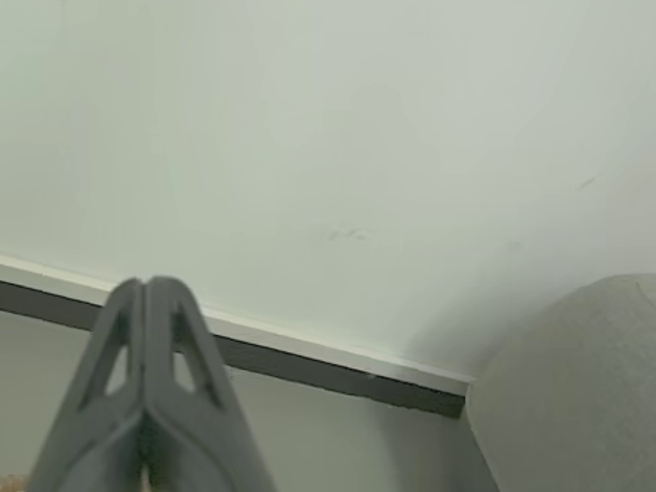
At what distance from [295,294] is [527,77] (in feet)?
1.008

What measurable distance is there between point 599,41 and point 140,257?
1.545 feet

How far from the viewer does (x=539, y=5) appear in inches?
27.24

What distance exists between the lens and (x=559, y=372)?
728 mm

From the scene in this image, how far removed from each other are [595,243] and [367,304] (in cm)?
25.2

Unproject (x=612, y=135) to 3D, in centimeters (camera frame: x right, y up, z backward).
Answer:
(27.2, 10.6, -79.4)

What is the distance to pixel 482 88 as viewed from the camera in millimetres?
723

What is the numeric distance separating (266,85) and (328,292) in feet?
0.846

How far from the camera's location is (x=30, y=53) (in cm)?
57.8

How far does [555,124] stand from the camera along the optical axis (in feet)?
2.523

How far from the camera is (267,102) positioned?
26.31 inches

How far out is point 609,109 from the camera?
0.775 metres

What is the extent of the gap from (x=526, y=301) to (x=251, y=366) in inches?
12.69

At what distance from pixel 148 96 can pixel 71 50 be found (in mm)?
80

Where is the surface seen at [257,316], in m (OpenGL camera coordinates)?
(-0.077, -0.080, -0.811)

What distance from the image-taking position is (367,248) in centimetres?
79.5

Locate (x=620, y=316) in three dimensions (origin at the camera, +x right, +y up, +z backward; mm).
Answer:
(255, -65, -717)

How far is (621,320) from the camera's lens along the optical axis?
2.337 ft
